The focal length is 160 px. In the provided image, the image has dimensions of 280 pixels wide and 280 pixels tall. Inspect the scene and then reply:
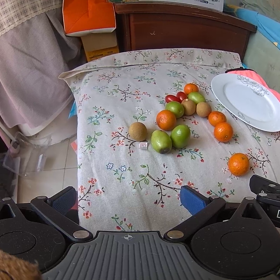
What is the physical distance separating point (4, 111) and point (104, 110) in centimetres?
48.6

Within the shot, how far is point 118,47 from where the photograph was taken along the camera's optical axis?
53.8cm

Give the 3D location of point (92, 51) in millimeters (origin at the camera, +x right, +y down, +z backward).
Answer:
(-173, -339, -523)

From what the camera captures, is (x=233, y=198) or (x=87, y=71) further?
(x=87, y=71)

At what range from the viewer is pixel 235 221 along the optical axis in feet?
0.20

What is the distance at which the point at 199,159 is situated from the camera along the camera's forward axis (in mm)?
220

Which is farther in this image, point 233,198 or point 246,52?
point 246,52

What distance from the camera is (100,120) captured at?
0.898 feet

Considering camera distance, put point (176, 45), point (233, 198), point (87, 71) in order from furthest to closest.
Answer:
point (176, 45), point (87, 71), point (233, 198)

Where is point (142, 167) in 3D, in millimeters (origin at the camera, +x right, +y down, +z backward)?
(4, 37, -214)

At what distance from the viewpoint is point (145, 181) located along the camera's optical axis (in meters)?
0.20

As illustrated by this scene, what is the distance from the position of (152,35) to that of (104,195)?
0.44 meters

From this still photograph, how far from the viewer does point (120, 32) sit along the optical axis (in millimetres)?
496

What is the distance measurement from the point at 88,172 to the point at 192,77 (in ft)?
1.05

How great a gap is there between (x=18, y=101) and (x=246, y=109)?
25.69 inches

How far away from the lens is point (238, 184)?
0.638ft

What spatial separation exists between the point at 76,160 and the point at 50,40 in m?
0.46

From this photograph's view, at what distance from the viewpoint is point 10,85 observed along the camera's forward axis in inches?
14.88

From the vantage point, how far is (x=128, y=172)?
210mm

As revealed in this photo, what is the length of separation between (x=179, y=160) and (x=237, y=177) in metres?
0.09

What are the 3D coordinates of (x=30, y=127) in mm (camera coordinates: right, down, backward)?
(-415, -55, -508)

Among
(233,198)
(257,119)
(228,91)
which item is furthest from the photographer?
(228,91)
